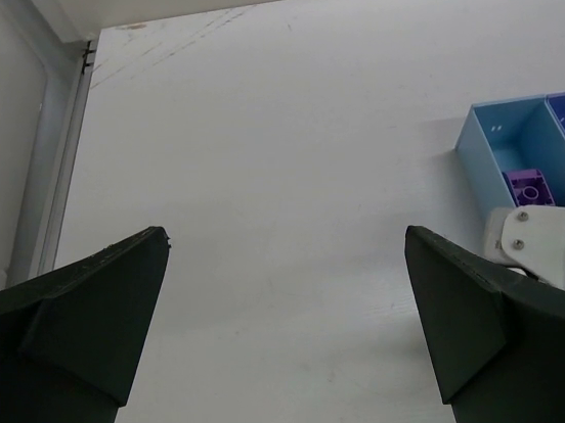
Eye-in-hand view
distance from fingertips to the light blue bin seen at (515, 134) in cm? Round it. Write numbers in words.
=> thirty-nine centimetres
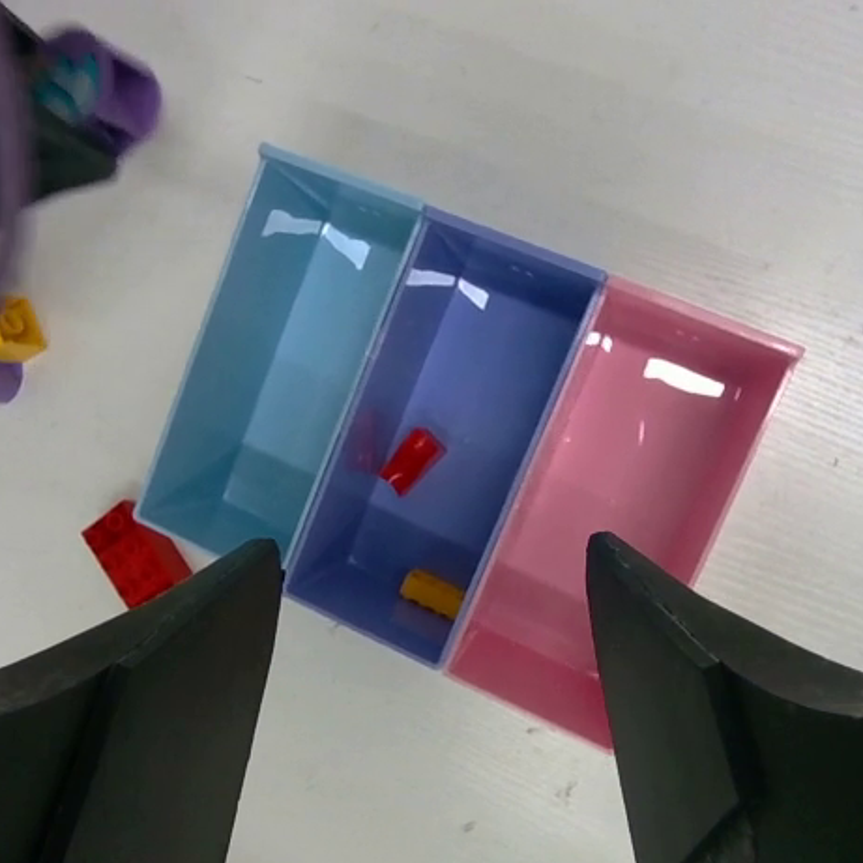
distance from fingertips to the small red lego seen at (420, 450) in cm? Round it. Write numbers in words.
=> twenty centimetres
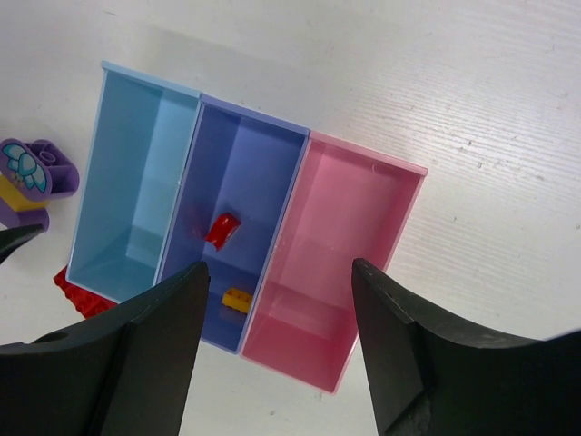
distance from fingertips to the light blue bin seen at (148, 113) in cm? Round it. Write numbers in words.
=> twenty-two centimetres
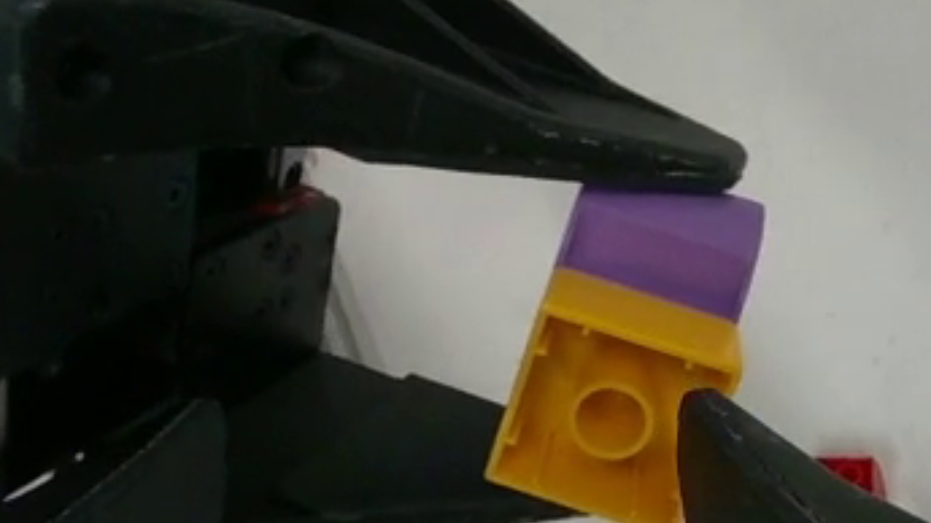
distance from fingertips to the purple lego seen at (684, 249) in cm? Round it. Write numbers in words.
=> five centimetres
